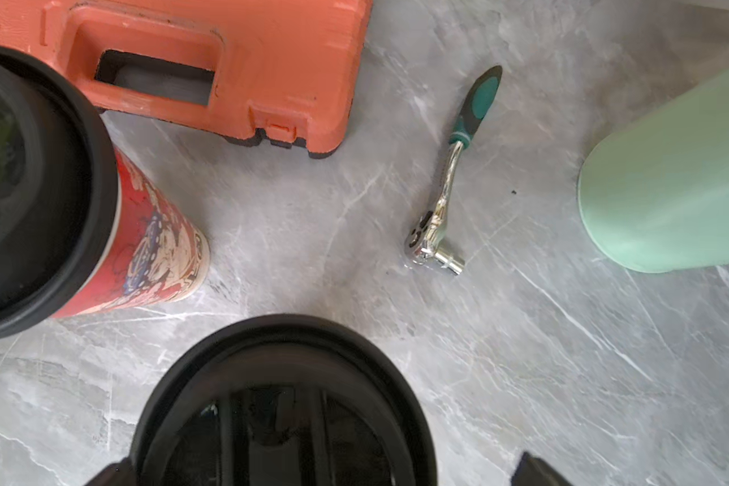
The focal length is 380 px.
Q: What lateral direction should the gripper take to retreat from the mint-green cup at (x=727, y=179)?
A: left
Q: In the photo, which way is away from the mint-green cup at (x=727, y=179) for the gripper, vertically speaking?
A: down
Q: If the gripper travels 0.07 m the way it's pointing, do its fingertips pass the point level with the mint-green cup at (x=727, y=179)?
A: No.
